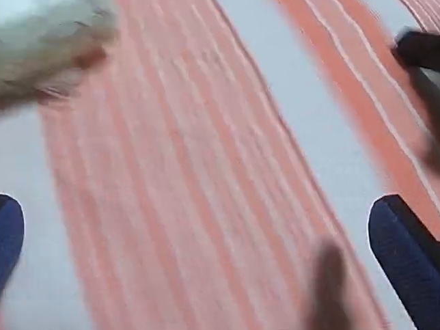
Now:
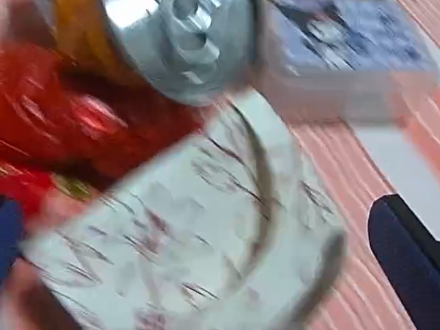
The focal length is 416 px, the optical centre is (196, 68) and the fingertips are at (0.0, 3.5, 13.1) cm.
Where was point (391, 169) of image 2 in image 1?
[235, 8]
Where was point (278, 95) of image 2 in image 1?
out of view
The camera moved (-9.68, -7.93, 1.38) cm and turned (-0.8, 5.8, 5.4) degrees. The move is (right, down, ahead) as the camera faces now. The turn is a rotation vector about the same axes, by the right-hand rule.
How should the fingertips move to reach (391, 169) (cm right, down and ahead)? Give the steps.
In image 1: (235, 8)
Lens distortion: too large to triangulate
Depth: about 17.1 cm
Right of the camera: about 8.9 cm
Down from the camera: about 4.6 cm
Offset = (right, down, depth) - fingertips = (8.9, 4.6, 17.1) - (0.0, 3.5, 13.1) = (8.9, 1.1, 4.0) cm
If I closed now, would that point be between the fingertips? no
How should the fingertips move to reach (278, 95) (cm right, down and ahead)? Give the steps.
In image 1: out of view, so can't triangulate
Depth: about 17.4 cm
Right of the camera = (x - centre x) * depth / focal length = (278 - 196) * 17.4 / 416 = 3.4 cm
Down from the camera = (y - centre y) * depth / focal length = (95 - 68) * 17.4 / 416 = 1.1 cm
Offset = (right, down, depth) - fingertips = (3.4, 1.1, 17.4) - (0.0, 3.5, 13.1) = (3.4, -2.4, 4.3) cm
If I closed now, would that point be between the fingertips? no
